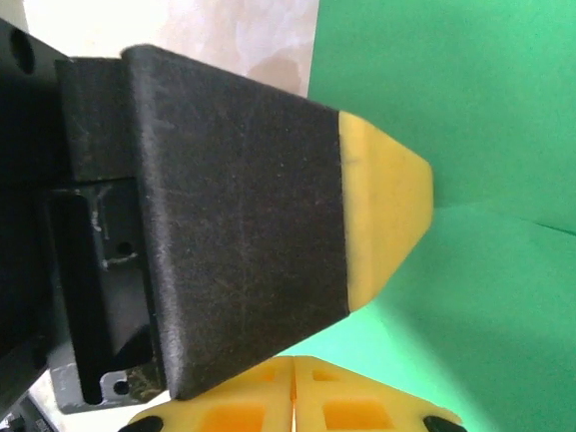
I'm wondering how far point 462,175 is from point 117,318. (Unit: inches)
3.2 in.
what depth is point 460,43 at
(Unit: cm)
9.3 cm.
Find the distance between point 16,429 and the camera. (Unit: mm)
368 mm.
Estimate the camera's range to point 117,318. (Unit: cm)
6.5 cm.
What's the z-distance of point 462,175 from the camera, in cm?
9.5 cm.
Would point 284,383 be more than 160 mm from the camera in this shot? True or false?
False.
